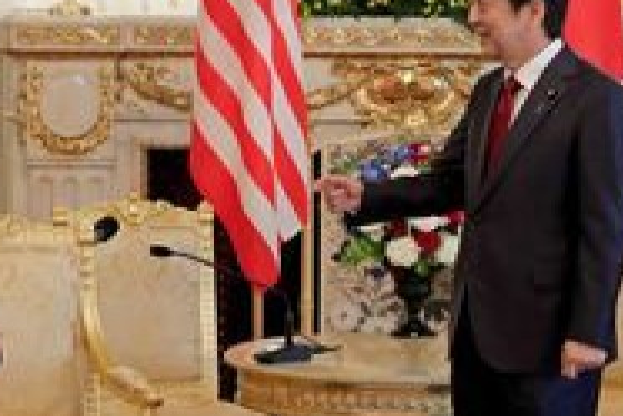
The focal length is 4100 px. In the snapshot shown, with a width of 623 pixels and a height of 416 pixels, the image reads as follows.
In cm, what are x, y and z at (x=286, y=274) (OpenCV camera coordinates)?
(-9, 25, 1550)

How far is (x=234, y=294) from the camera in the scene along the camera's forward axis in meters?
15.4

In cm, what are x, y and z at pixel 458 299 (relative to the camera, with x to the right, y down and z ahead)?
(33, 20, 907)

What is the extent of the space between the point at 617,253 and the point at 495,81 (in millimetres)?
634

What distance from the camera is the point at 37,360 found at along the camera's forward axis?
10267 mm

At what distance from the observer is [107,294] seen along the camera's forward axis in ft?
37.7

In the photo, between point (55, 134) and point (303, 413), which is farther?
point (55, 134)

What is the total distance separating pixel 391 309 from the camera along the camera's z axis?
49.6 ft

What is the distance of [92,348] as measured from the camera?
10.3m

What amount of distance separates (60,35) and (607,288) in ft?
22.4

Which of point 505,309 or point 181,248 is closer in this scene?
point 505,309

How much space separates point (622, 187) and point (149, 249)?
2.89 metres

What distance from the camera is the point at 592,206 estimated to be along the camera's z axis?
8760mm

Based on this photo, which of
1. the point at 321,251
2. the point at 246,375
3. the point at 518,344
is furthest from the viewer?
the point at 321,251

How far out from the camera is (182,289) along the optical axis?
37.9ft

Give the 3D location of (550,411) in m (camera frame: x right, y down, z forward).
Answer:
(0.52, 0.44, 8.88)

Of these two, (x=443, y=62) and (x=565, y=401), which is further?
(x=443, y=62)

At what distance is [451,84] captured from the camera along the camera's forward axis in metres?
15.3

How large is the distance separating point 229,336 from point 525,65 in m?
6.66

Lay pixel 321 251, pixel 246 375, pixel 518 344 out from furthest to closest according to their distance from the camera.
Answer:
pixel 321 251
pixel 246 375
pixel 518 344

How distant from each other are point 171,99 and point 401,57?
2.89 ft

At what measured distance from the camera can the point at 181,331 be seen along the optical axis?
11547 mm

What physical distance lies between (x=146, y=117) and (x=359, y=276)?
1.04 meters
